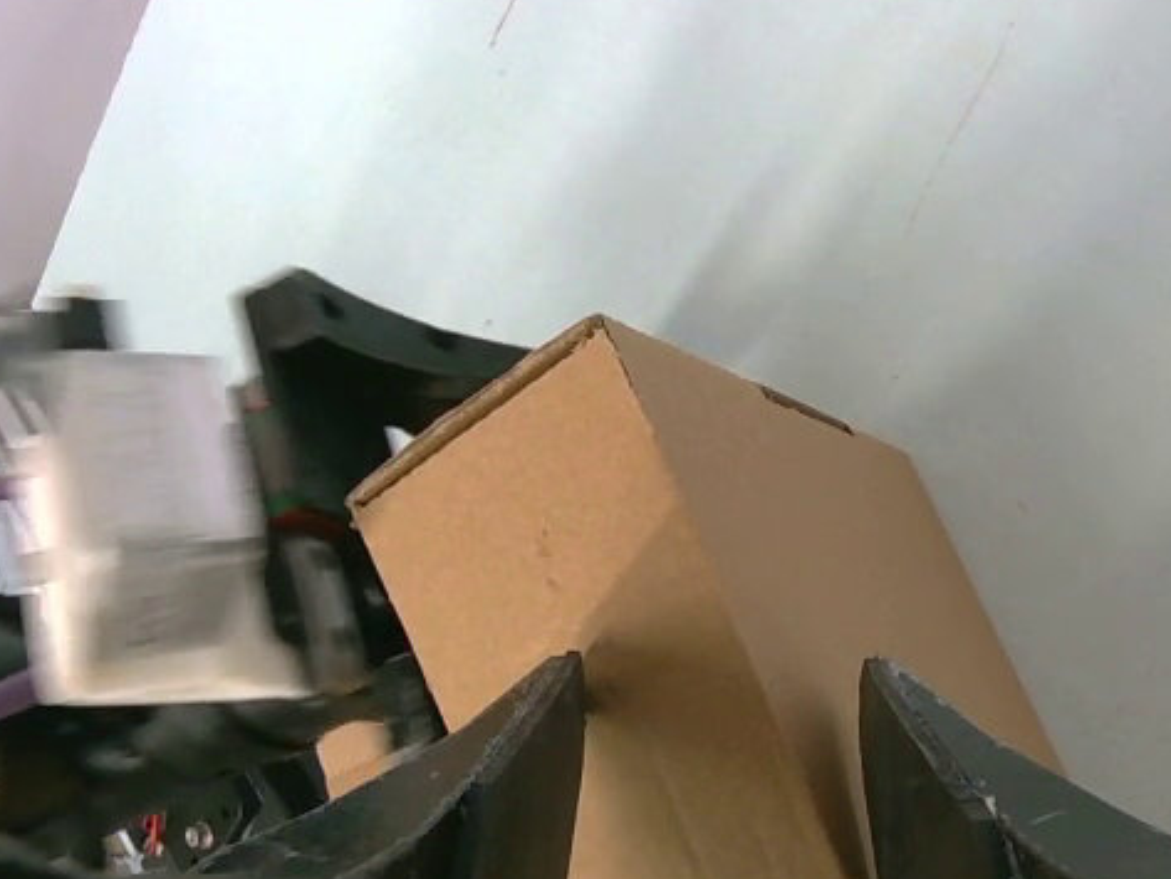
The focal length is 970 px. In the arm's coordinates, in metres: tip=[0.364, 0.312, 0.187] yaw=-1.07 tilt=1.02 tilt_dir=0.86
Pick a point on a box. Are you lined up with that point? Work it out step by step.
Box: pixel (630, 506)
Going straight down, the gripper lands at: (945, 634)
Offset right in the picture ~ -0.012 m
Offset up in the picture ~ 0.025 m
Picture right, in the arm's axes = (cos(yaw), sin(yaw)) = (cos(-1.07), sin(-1.07)) = (0.480, -0.877)
Picture up, in the arm's axes = (-sin(yaw), cos(yaw)) = (0.877, 0.480)
Move = offset right * picture right + offset up * picture up = -0.012 * (0.480, -0.877) + 0.025 * (0.877, 0.480) = (0.016, 0.023) m
Goal = tip + move = (0.364, 0.312) + (0.016, 0.023) = (0.380, 0.335) m
Distance to move = sqrt(0.016**2 + 0.023**2) = 0.028 m
Lined up (within 0.02 m)? 0.028 >= 0.02, so no
